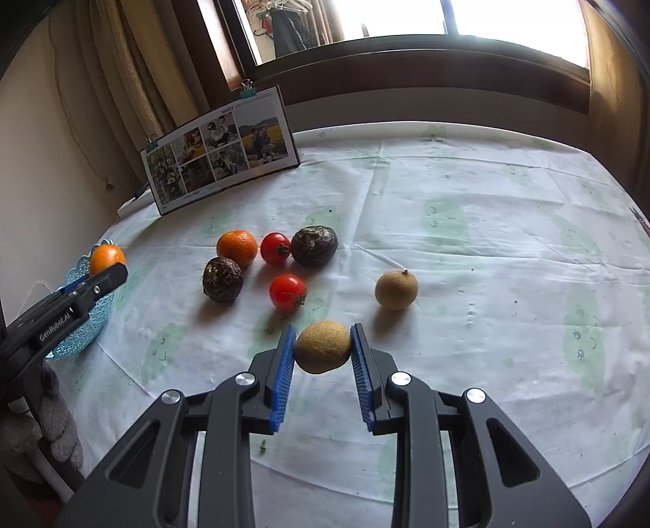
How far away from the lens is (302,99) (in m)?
0.633

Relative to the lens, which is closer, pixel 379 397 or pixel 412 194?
pixel 379 397

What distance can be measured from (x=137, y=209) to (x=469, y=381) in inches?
28.87

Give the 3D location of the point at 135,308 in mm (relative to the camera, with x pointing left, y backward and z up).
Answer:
(223, -233, -49)

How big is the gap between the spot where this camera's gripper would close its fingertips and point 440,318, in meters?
0.077

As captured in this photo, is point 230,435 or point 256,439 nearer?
point 230,435

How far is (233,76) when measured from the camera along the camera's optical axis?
0.638 meters

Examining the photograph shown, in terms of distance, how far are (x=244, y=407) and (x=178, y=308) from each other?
0.189 metres

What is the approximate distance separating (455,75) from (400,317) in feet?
2.228

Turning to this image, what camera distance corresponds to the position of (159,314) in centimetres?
21.5

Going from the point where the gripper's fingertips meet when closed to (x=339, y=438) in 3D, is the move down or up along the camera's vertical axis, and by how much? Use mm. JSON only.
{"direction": "down", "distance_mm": 56}

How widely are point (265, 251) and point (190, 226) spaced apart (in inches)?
7.75

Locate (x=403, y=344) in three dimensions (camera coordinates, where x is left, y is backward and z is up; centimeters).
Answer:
(-4.9, -14.2, -4.7)

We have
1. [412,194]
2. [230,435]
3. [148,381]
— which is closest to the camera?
[230,435]

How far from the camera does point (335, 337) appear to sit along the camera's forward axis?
0.356 feet

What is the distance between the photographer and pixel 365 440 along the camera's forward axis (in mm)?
109

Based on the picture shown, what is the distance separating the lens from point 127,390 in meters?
0.158

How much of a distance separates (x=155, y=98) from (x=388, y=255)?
93.2 centimetres

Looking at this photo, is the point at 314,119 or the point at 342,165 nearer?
the point at 342,165

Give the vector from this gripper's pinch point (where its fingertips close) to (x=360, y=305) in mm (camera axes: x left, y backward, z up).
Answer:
(-25, -41, 10)

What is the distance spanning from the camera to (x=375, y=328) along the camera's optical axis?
156 mm

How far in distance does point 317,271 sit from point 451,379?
130mm

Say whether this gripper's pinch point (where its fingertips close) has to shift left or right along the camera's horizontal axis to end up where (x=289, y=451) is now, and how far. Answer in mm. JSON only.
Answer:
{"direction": "left", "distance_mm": 20}

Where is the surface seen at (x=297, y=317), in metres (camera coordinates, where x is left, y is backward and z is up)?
(0.018, -0.177, -0.036)

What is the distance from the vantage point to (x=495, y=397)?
0.100 m

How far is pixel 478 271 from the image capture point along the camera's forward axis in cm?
16.0

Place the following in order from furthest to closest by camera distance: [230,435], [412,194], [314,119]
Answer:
[314,119] > [412,194] > [230,435]
